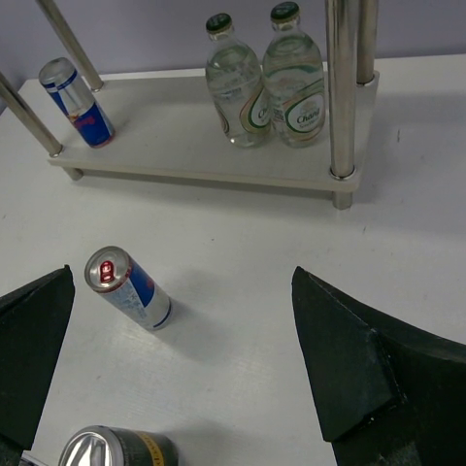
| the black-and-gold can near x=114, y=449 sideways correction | 55 mm left. |
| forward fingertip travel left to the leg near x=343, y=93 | 233 mm. |
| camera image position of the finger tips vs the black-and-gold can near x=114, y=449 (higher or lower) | Higher. |
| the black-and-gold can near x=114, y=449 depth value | 286 mm. |
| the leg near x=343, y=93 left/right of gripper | Right. |
